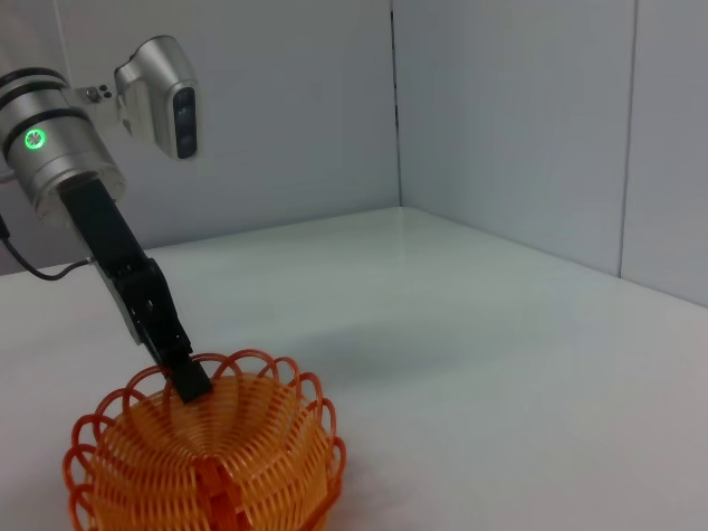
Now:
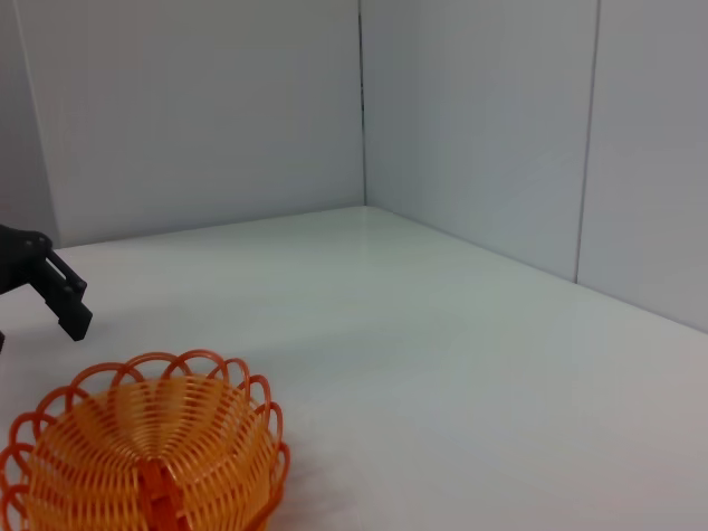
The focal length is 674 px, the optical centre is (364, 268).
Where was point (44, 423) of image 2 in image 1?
[103, 424]
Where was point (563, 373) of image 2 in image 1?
[612, 367]
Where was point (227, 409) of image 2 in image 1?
[278, 407]
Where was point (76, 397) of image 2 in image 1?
[132, 399]
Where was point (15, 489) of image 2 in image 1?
[80, 488]
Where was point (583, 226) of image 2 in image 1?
[626, 218]
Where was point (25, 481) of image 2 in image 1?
[89, 480]
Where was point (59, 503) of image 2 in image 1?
[122, 502]
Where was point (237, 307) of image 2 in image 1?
[280, 309]
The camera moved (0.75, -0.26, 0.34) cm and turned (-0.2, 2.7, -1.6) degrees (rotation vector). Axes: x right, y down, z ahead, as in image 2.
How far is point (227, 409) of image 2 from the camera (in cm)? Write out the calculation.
Same point in image 1: (278, 407)
Lens distortion: small
Corrected for the turn = (278, 407) rotated by (0.2, -2.7, 1.6) degrees = (242, 403)
Parallax in x = 242 - 227 = 15 px
Pixels from centre = 242 - 364 = -122 px
Depth = (focal length · move right - pixels from centre · move ahead) / parallax = (674 · 0.75 - (-122) · 0.34) / 15 = (505.5 - (-41.48)) / 15 = 546.98 / 15 = 36.5 cm
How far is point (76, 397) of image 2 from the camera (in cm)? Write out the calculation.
Same point in image 1: (132, 399)
Lens distortion: small
Corrected for the turn = (132, 399) rotated by (0.2, -2.7, 1.6) degrees = (92, 392)
Parallax in x = 92 - 76 = 16 px
Pixels from centre = 92 - 364 = -272 px
Depth = (focal length · move right - pixels from centre · move ahead) / parallax = (674 · 0.75 - (-272) · 0.34) / 16 = (505.5 - (-92.48)) / 16 = 597.98 / 16 = 37.4 cm
